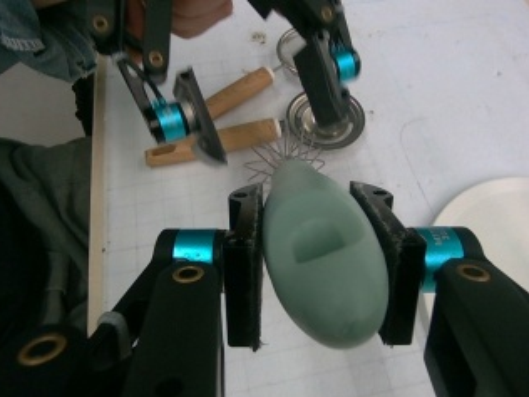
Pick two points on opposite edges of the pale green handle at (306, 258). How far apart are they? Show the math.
True size ≈ 2.5 cm
Endpoints: (268, 271), (376, 235)
Size in pixels = √((376 − 268)² + (271 − 235)²) = 114 px
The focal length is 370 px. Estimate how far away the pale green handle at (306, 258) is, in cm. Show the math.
Depth = focal length × true size / size in pixels = 370 × 2.5 / 114 = 8.1 cm
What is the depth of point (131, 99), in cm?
36.4
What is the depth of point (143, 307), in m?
0.069
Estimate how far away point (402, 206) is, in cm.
31.0
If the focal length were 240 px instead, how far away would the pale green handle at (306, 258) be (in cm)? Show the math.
Depth = focal length × true size / size in pixels = 240 × 2.5 / 114 = 5.3 cm
